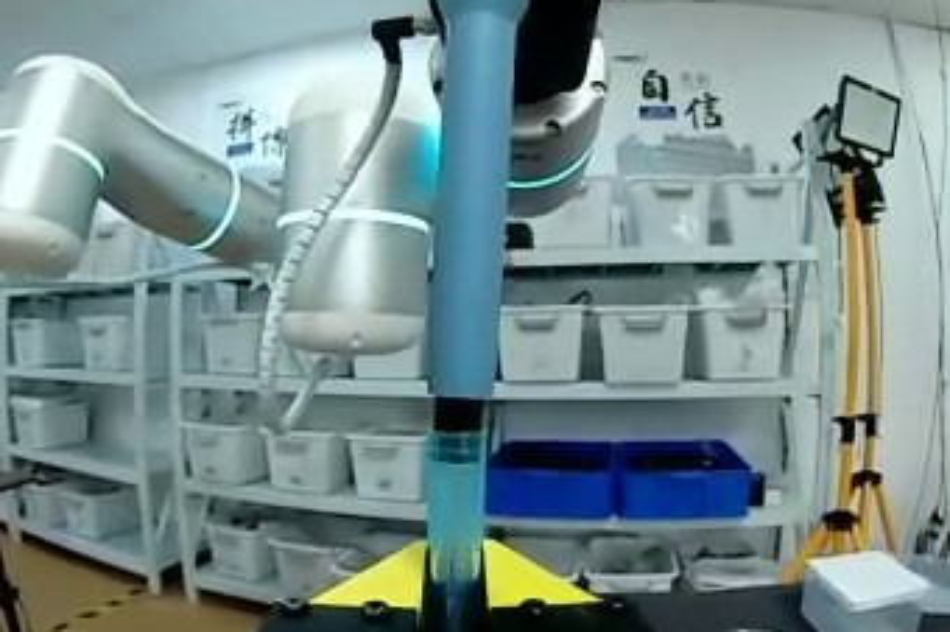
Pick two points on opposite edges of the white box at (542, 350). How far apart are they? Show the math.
Real span ~ 23.3 cm
Edge pixels: (542, 306), (542, 381)
Span in the image = 381 - 306 = 75 px
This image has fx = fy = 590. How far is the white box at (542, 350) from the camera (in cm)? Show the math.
Distance from the camera = focal length * real span / span in the image = 590 * 23.3 / 75 = 183.3 cm
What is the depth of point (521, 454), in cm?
222.1
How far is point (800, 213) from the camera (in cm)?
165.6
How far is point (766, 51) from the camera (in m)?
2.169
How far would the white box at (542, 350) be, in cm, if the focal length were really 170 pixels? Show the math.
Distance from the camera = focal length * real span / span in the image = 170 * 23.3 / 75 = 52.8 cm
